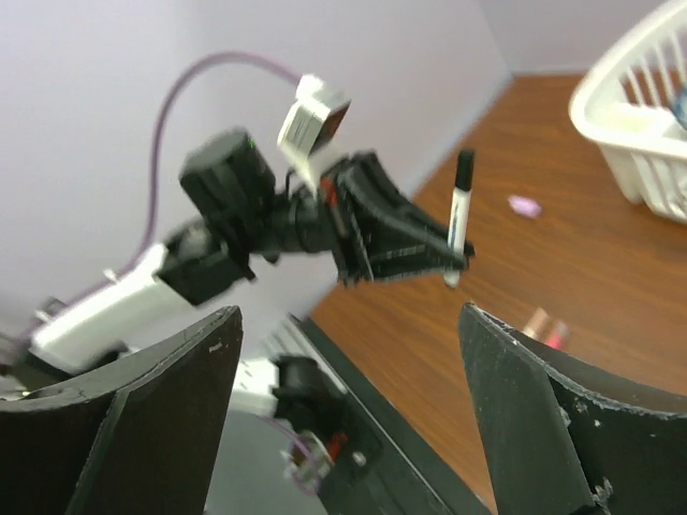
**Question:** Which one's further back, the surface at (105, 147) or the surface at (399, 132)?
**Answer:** the surface at (399, 132)

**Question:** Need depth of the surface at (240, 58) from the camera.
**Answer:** 27.2 inches

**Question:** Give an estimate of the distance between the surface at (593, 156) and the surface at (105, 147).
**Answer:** 30.0 inches

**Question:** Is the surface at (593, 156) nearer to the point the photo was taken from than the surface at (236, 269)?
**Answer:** no

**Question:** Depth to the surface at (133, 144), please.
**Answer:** 25.9 inches

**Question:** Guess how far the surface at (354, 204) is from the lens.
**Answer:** 12.9 inches

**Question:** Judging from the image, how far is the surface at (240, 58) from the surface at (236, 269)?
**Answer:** 18.4 inches

